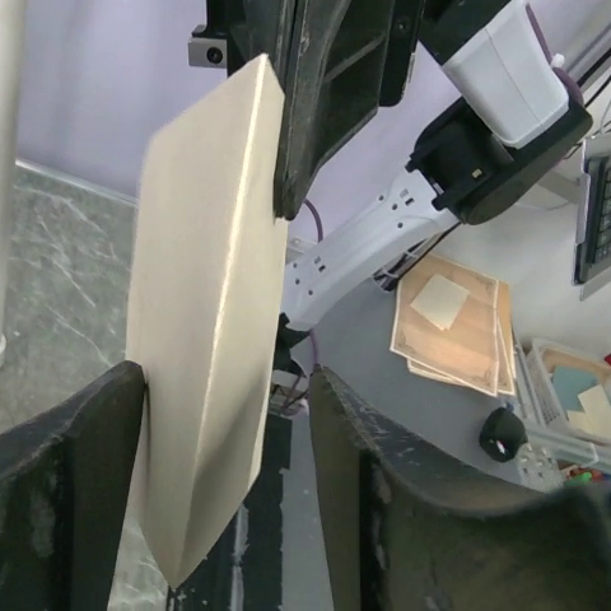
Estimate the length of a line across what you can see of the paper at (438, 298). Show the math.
Real size: about 7.1 cm
Edge pixels: (424, 287), (457, 312)
Size in pixels = sqrt((457 - 424)^2 + (312 - 287)^2) = 41 px
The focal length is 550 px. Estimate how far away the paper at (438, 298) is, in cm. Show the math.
Depth = focal length * real size / size in pixels = 550 * 7.1 / 41 = 95.2 cm
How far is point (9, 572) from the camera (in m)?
0.064
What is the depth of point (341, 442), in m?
0.094
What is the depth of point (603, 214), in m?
0.624
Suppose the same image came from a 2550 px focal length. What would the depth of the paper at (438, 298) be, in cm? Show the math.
Depth = focal length * real size / size in pixels = 2550 * 7.1 / 41 = 441.6 cm
